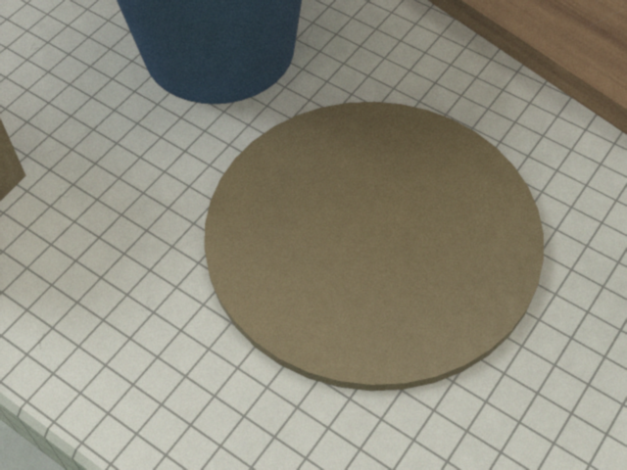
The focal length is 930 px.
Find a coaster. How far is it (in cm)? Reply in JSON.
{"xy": [373, 246], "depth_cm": 26.4}
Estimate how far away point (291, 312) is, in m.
0.252
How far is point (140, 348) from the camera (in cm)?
25.1
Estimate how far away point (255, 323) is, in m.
0.251
